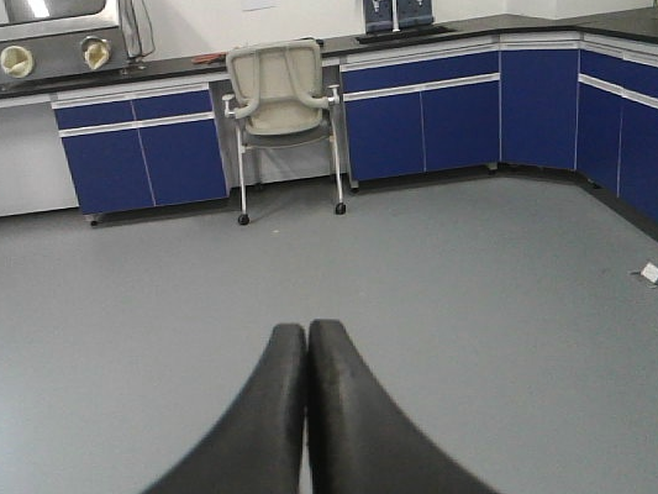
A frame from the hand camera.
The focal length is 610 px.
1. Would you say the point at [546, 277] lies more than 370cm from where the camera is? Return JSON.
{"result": false}
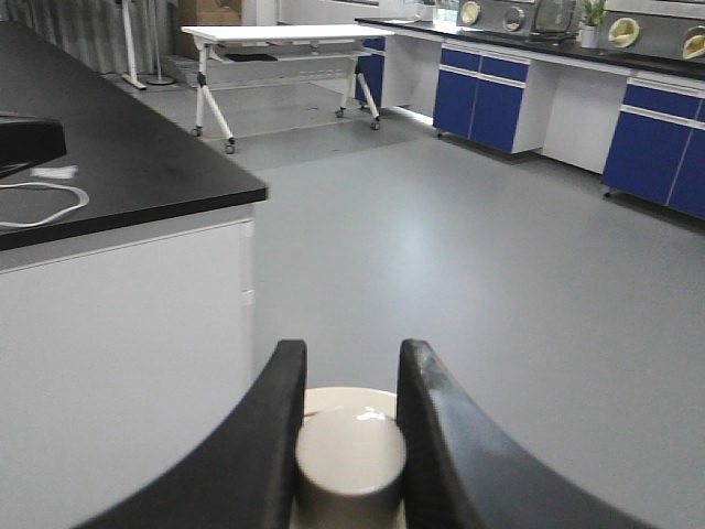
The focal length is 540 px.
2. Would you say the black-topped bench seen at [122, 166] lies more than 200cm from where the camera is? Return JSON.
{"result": false}
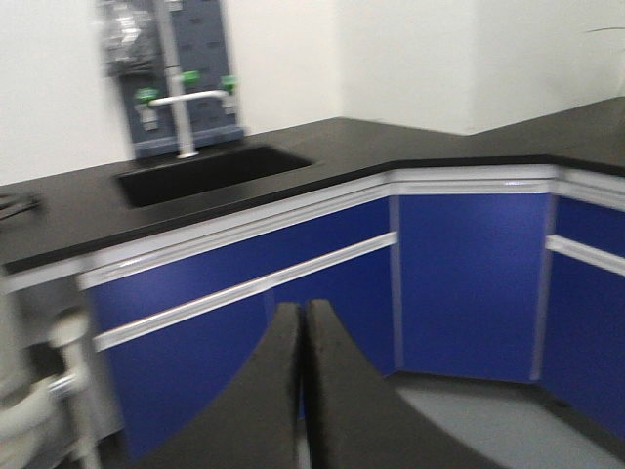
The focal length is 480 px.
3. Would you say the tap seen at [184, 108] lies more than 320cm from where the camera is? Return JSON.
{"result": false}
